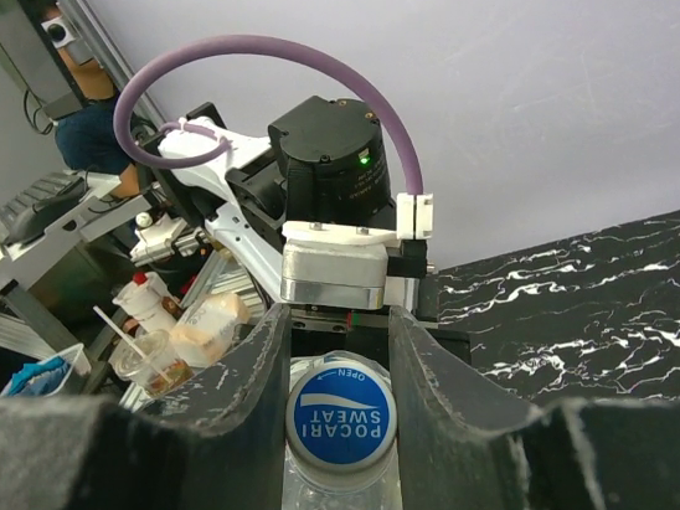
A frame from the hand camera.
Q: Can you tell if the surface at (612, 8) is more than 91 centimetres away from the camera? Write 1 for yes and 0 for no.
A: 0
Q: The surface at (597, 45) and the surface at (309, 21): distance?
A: About 39.3 centimetres.
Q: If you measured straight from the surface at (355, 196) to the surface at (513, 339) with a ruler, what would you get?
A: About 46.1 centimetres.
